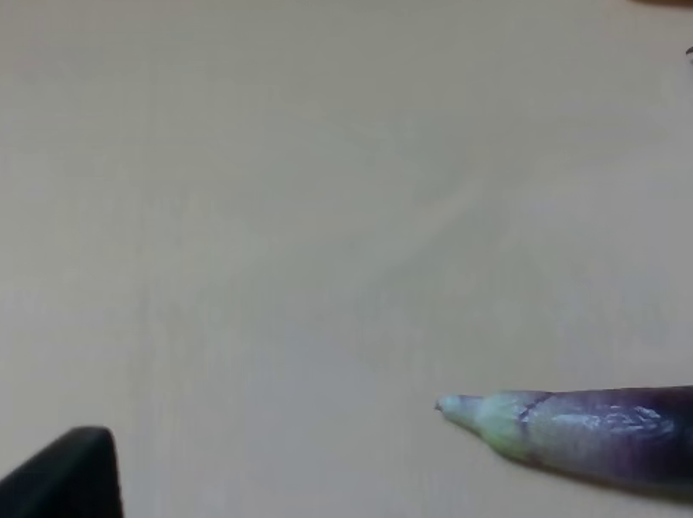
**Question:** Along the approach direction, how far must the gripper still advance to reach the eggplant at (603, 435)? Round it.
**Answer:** 15 centimetres.

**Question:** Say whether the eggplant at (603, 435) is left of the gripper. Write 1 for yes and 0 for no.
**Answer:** 0

